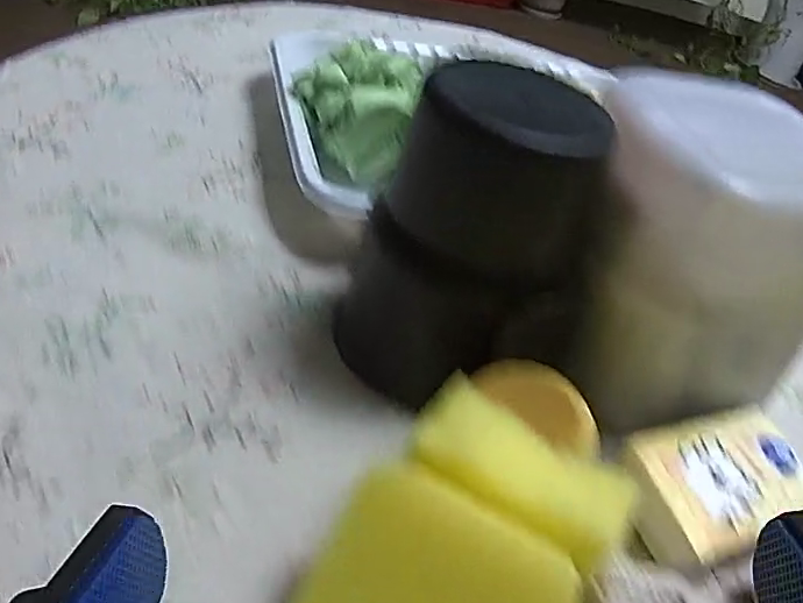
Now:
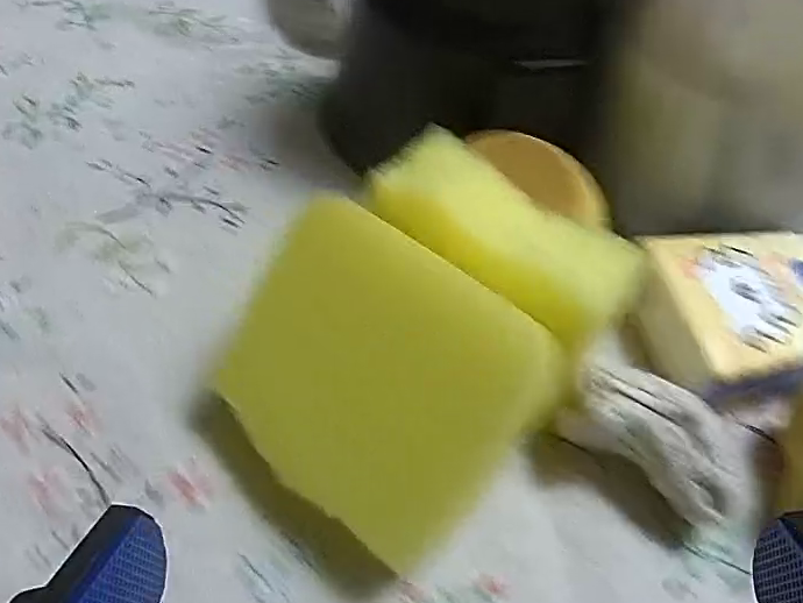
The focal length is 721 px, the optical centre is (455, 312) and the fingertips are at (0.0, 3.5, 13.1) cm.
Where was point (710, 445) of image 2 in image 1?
out of view
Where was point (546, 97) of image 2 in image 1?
[539, 320]
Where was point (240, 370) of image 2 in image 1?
out of view
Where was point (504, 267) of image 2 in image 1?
[532, 510]
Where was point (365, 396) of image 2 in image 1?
out of view
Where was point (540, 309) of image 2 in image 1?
[561, 540]
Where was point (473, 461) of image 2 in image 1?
out of view
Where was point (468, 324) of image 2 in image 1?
[509, 563]
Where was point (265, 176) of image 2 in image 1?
[296, 405]
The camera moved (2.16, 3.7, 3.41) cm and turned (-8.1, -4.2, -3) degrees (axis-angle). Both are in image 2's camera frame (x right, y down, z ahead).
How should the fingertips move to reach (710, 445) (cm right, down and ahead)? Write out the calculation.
Same point in image 1: out of view, so can't triangulate
Depth ≈ 17.0 cm
Right of the camera ≈ 6.4 cm
Down from the camera ≈ 3.3 cm
From the fingertips = (right, down, depth) − fingertips = (6.4, 3.3, 17.0) − (0.0, 3.5, 13.1) = (6.4, -0.2, 3.9) cm
Between the fingers? no
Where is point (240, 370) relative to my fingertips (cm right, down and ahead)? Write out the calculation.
Same point in image 1: out of view, so can't triangulate
Depth ≈ 15.5 cm
Right of the camera ≈ -4.8 cm
Down from the camera ≈ 1.3 cm
From the fingertips = (right, down, depth) − fingertips = (-4.8, 1.3, 15.5) − (0.0, 3.5, 13.1) = (-4.8, -2.2, 2.4) cm
Between the fingers? no
